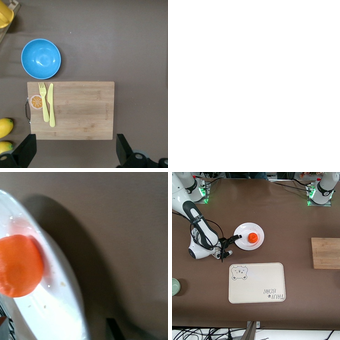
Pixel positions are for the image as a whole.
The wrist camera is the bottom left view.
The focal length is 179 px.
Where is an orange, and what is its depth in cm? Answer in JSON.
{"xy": [15, 266], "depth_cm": 18.4}
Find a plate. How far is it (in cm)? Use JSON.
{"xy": [2, 209], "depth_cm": 19.2}
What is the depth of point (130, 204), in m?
0.09
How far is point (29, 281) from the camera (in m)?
0.20
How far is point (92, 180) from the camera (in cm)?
10.9
